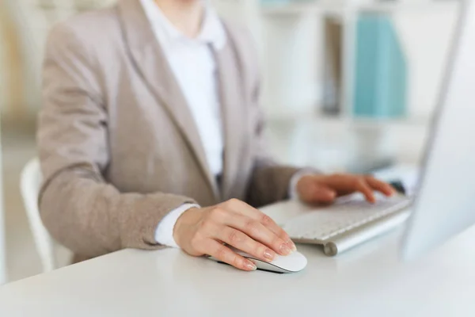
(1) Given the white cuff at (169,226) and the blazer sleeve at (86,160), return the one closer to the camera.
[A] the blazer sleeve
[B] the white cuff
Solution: [B] the white cuff
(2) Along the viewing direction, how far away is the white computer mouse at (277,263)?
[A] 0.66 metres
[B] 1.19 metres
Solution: [B] 1.19 metres
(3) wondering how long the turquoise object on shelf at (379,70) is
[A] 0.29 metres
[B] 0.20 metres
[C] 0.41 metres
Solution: [A] 0.29 metres
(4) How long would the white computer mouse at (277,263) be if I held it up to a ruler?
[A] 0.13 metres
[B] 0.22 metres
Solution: [A] 0.13 metres
